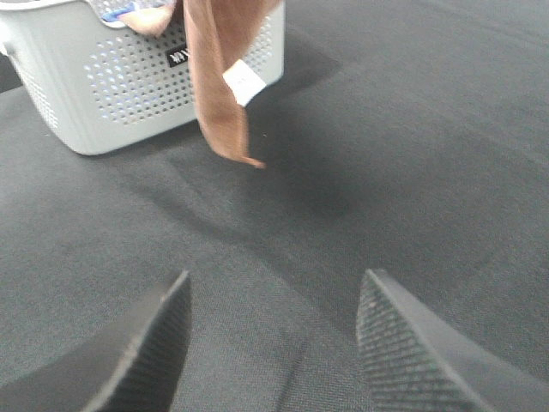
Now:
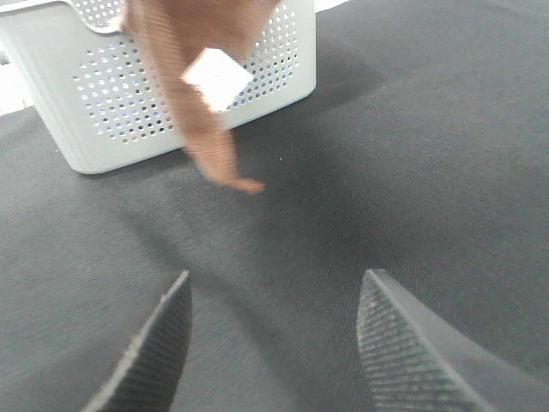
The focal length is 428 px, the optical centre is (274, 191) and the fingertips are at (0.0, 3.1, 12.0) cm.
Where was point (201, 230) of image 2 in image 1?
[210, 196]
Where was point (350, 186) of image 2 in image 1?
[327, 156]
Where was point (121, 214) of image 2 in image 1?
[132, 187]
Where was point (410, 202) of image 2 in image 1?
[375, 165]
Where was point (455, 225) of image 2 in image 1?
[411, 179]
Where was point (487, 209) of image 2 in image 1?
[432, 167]
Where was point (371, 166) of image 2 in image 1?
[341, 139]
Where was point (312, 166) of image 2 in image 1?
[293, 140]
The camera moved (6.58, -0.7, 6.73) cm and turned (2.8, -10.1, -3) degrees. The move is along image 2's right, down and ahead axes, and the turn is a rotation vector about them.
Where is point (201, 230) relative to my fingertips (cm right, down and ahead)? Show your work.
Same point in image 1: (210, 196)
Lens distortion: small
Corrected for the turn = (210, 196) rotated by (-2.8, 10.1, 3) degrees = (285, 215)
Parallax in x = 285 − 201 = 84 px
Pixels from centre = 285 − 274 = 11 px
Depth = (focal length × move right − pixels from centre × move ahead) / parallax = (428 × 6.58 − 11 × 6.73) / 84 = (2816.24 − 74.03) / 84 = 2742.21 / 84 = 32.6 cm
Right of the camera = (x − centre x) × depth / focal length = (201 − 274) × 32.6 / 428 = -5.6 cm
Down from the camera = (y − centre y) × depth / focal length = (230 − 191) × 32.6 / 428 = 3.0 cm
Offset = (right, down, depth) − fingertips = (-5.6, 3.0, 32.6) − (0.0, 3.1, 12.0) = (-5.6, -0.1, 20.6) cm
If I closed now, would that point be between the fingertips? no
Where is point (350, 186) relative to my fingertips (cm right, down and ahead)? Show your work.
Same point in image 1: (327, 156)
Lens distortion: small
Corrected for the turn = (327, 156) rotated by (-2.8, 10.1, 3) degrees = (407, 181)
Parallax in x = 407 − 350 = 57 px
Pixels from centre = 407 − 274 = 133 px
Depth = (focal length × move right − pixels from centre × move ahead) / parallax = (428 × 6.58 − 133 × 6.73) / 57 = (2816.24 − 895.09) / 57 = 1921.15 / 57 = 33.7 cm
Right of the camera = (x − centre x) × depth / focal length = (350 − 274) × 33.7 / 428 = 6.0 cm
Down from the camera = (y − centre y) × depth / focal length = (186 − 191) × 33.7 / 428 = -0.4 cm
Offset = (right, down, depth) − fingertips = (6.0, -0.4, 33.7) − (0.0, 3.1, 12.0) = (6.0, -3.5, 21.7) cm
If I closed now, would that point be between the fingertips? no
